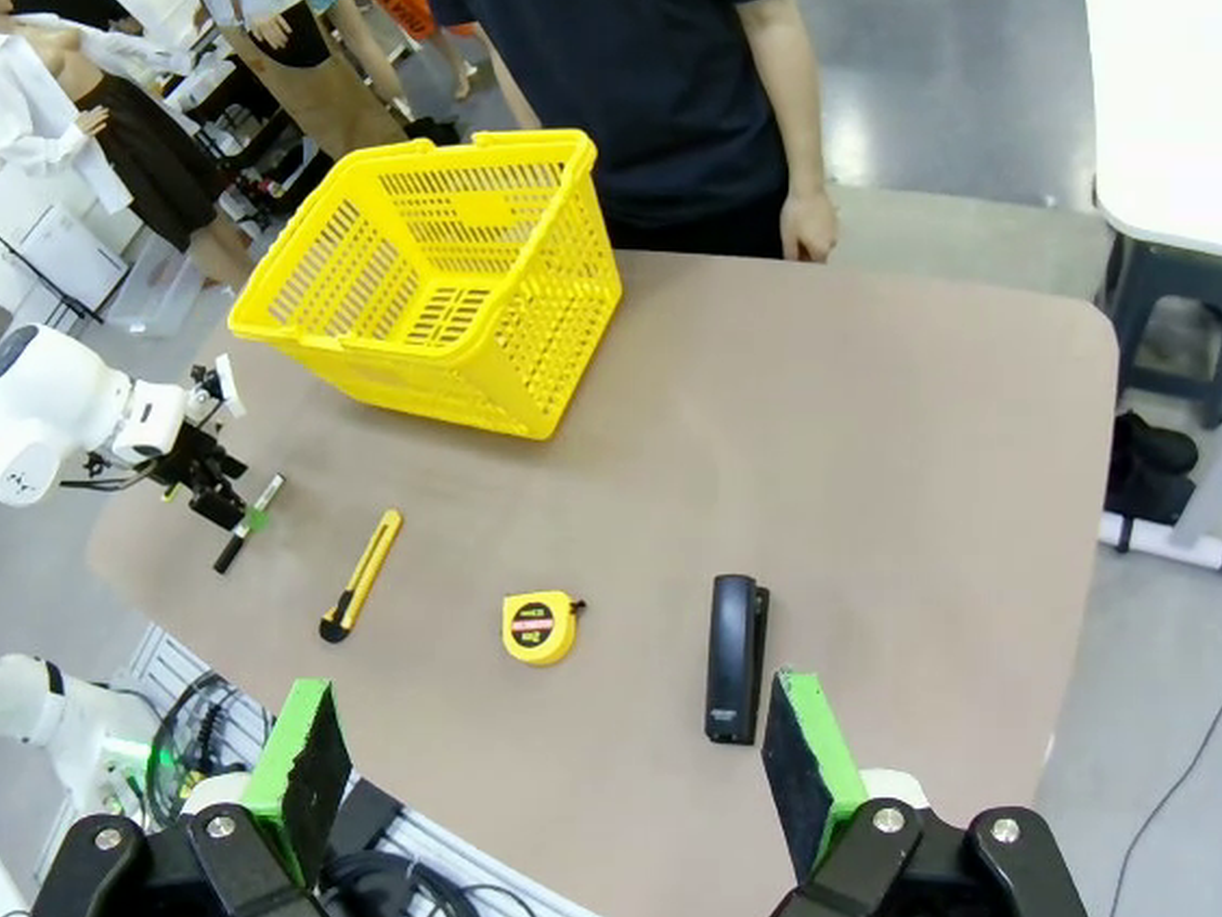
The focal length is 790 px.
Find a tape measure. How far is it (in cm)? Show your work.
Position in the image: (538, 618)
Endpoints: (503, 627), (575, 627)
Size in the image = 575 - 503 = 72 px
Actual size ≈ 6.0 cm
Distance from the camera = focal length × actual size / size in the image = 790 × 6.0 / 72 = 65.8 cm
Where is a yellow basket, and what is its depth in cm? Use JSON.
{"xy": [443, 282], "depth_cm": 93.0}
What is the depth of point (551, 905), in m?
0.65
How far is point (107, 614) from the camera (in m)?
2.26
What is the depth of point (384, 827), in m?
0.76
